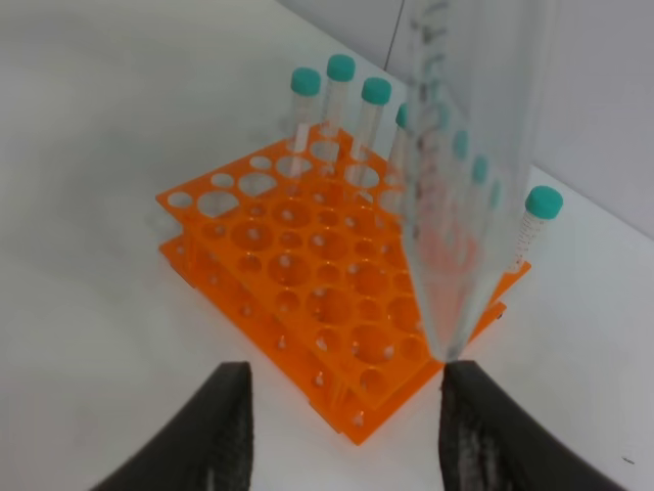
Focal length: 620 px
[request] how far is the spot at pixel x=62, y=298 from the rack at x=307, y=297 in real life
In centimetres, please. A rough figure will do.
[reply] 17
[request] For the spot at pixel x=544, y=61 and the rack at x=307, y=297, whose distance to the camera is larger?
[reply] spot at pixel x=544, y=61
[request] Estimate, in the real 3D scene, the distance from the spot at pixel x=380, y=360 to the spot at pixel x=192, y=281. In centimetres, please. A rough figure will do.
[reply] 15
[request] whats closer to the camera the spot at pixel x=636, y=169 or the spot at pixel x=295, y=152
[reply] spot at pixel x=295, y=152
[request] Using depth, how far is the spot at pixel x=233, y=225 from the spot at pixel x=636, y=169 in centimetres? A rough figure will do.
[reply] 37
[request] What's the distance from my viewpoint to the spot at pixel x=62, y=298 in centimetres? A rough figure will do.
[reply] 42
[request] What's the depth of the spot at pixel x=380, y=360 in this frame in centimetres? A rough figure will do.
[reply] 37
